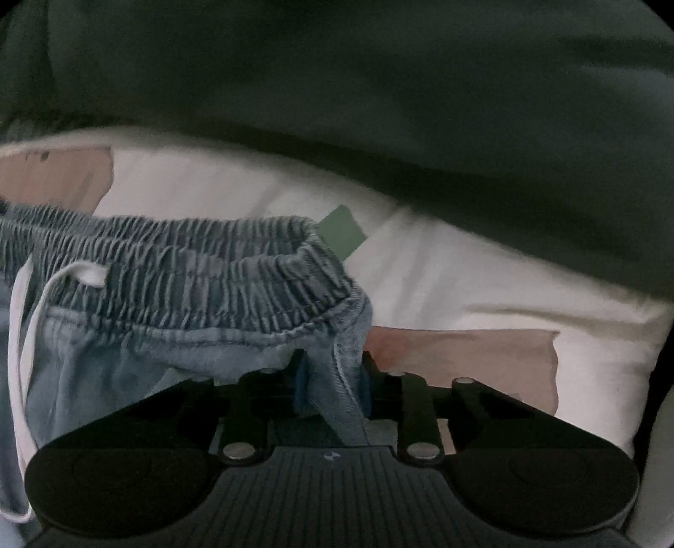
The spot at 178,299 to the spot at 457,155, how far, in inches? The spot at 457,155 lies at a distance from the spot at 178,299 of about 5.5 in.
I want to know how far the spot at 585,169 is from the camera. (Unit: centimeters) The distance from the camera to the spot at 585,169 is 8.4 cm.
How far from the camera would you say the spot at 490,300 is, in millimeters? The distance between the lens and the spot at 490,300 is 141 mm.
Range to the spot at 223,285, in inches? The camera sees the spot at 223,285 at a depth of 5.4 in.
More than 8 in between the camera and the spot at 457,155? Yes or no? no
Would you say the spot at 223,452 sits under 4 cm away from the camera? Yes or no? no
